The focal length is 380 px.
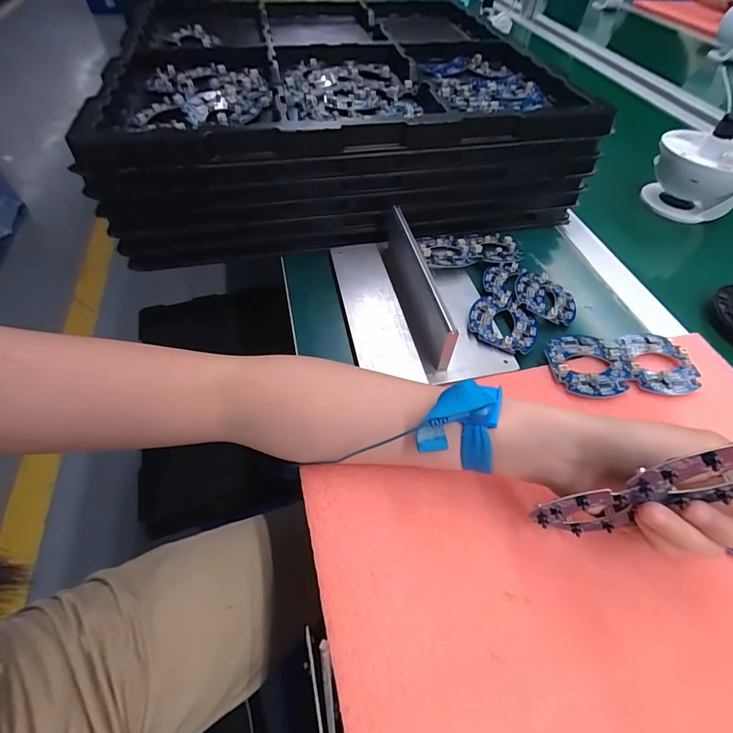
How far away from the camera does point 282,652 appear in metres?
0.46

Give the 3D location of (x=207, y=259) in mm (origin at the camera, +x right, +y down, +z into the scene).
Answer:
(-173, -117, 418)

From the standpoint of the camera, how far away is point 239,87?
1.412 ft

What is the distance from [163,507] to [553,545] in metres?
0.61

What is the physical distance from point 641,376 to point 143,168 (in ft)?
1.54

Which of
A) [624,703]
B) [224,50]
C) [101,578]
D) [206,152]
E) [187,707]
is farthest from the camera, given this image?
[224,50]

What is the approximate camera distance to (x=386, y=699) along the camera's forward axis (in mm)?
208

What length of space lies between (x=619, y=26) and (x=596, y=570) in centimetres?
183.5

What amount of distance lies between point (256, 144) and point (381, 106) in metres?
0.17

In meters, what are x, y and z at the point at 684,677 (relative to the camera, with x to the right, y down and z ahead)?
(0.178, 0.173, 0.214)

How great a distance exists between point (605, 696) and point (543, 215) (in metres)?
0.47

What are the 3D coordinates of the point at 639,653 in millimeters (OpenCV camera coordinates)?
(157, 164, 220)

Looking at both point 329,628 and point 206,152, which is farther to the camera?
point 206,152

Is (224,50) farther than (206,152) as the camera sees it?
Yes

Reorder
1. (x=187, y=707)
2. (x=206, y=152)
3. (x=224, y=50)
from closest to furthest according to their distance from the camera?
(x=206, y=152), (x=187, y=707), (x=224, y=50)

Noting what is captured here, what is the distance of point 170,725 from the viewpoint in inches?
14.61

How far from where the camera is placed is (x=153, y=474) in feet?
2.11

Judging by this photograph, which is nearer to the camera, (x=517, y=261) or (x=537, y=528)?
(x=537, y=528)

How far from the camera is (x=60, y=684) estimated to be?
335 mm

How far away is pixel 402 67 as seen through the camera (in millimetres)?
457

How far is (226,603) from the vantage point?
41.1cm

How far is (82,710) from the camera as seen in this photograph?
33.6 centimetres

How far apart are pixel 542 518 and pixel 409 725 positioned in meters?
0.13
